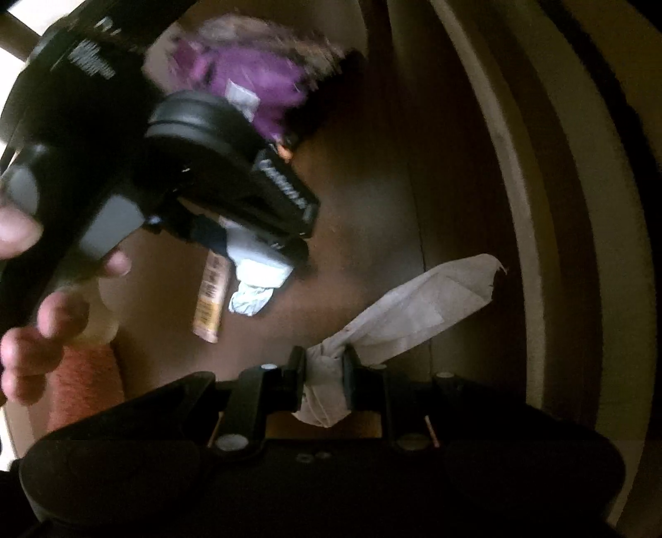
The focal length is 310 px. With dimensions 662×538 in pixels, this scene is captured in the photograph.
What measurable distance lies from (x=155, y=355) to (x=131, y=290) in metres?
0.082

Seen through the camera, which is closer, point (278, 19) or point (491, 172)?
point (491, 172)

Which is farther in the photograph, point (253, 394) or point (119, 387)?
point (119, 387)

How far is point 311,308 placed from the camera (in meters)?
0.240

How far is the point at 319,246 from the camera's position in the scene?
9.58 inches

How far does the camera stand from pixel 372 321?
0.444 ft

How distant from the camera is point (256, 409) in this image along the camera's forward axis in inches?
2.76

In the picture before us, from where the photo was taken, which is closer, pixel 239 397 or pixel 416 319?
pixel 239 397

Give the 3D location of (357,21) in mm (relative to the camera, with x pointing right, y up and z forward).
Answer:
(35, 291, 252)

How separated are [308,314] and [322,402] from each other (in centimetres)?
11.4

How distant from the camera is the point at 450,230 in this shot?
21.4 centimetres

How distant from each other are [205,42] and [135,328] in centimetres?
31.5

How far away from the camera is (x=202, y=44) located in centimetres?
21.7

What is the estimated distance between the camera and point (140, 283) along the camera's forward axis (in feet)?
0.980

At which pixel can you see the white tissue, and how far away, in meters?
(418, 311), 0.137 meters

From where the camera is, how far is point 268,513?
1.49 inches

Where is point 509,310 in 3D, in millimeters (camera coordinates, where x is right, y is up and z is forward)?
(133, -21, 194)

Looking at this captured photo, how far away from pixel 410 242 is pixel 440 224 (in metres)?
0.027
